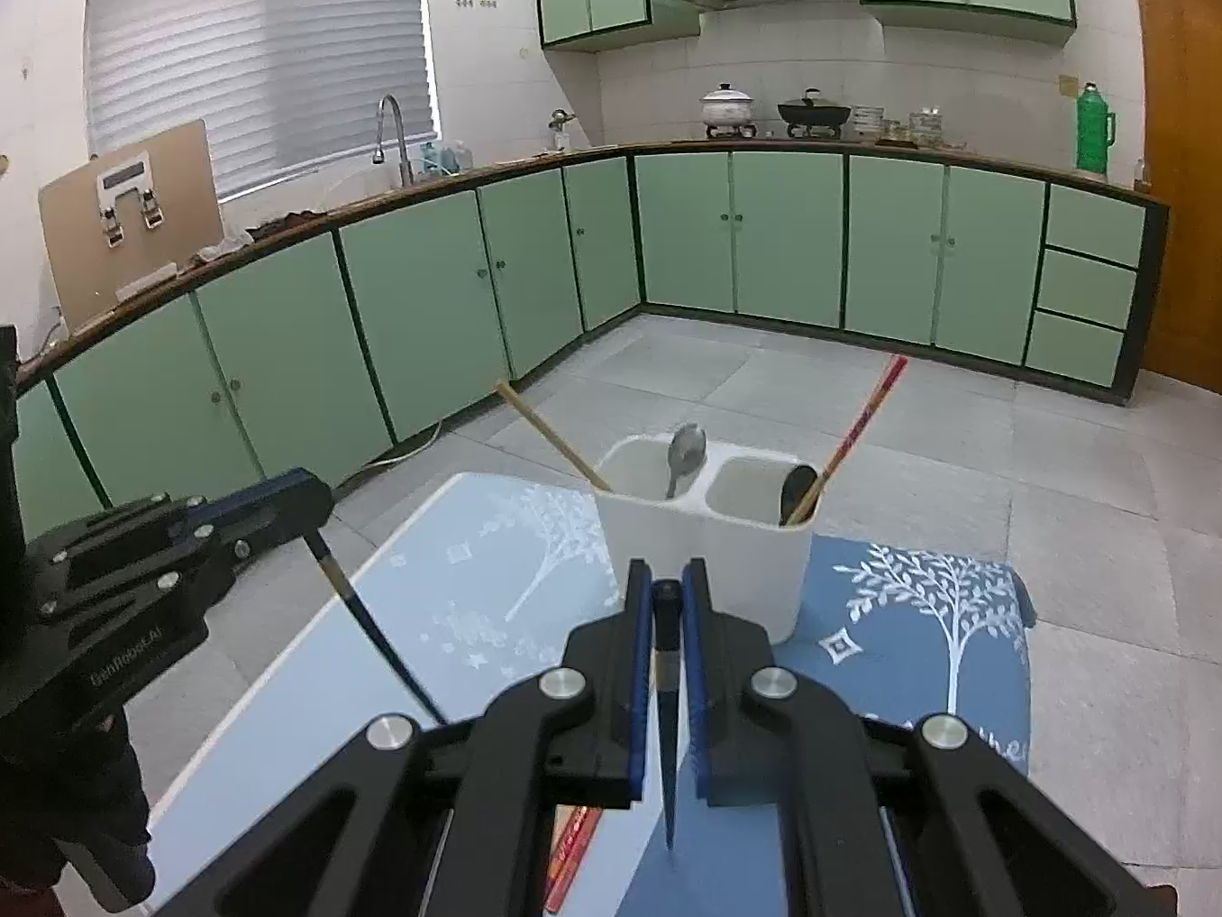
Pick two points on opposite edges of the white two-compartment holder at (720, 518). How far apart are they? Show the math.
Real span ≈ 13.8 cm
Opposite edges: (600, 518), (808, 553)
Span in the image = sqrt((808 - 600)^2 + (553 - 518)^2) = 211 px
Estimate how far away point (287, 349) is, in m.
1.176
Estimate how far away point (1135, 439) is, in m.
1.354
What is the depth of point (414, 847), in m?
0.051
